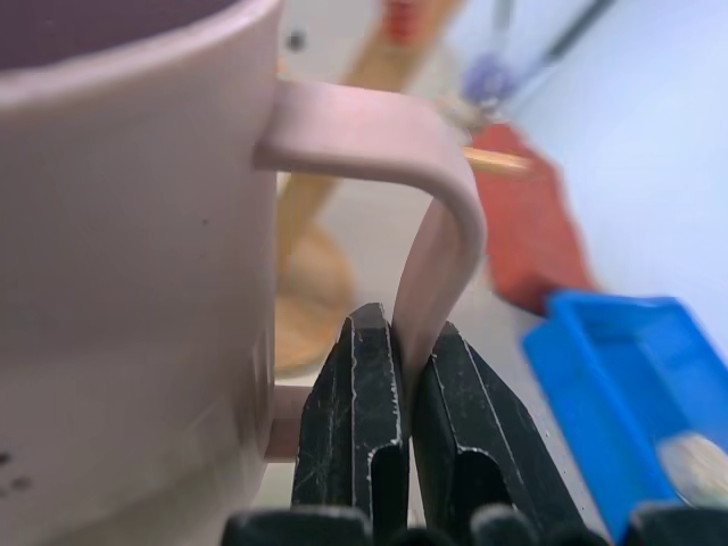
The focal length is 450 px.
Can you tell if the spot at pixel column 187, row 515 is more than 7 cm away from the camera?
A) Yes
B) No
A

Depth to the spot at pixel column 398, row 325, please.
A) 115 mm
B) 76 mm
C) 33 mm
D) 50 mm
B

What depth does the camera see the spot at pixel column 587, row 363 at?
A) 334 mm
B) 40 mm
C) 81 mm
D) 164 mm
A

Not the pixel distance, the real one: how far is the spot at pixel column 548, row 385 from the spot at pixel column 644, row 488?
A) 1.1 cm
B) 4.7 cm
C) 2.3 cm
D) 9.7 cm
D

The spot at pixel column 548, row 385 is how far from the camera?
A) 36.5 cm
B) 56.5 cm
A

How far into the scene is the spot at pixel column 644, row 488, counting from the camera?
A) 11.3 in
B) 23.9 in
A

